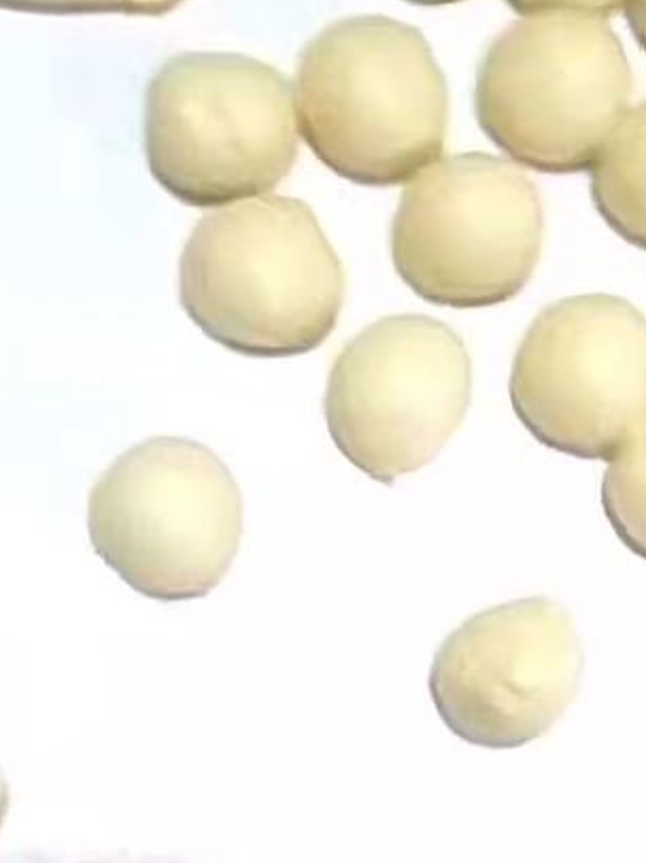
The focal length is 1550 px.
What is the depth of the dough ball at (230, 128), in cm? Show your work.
Edge pixels: (144, 131), (298, 131)
Real size ≈ 4.7 cm
Apparent size = 298 − 144 = 154 px
Depth = focal length × real size ÷ apparent size = 1550 × 4.7 ÷ 154 = 47.3 cm
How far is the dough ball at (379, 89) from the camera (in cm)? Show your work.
Edge pixels: (369, 15), (369, 183)
Real size ≈ 5.1 cm
Apparent size = 183 − 15 = 168 px
Depth = focal length × real size ÷ apparent size = 1550 × 5.1 ÷ 168 = 47.1 cm
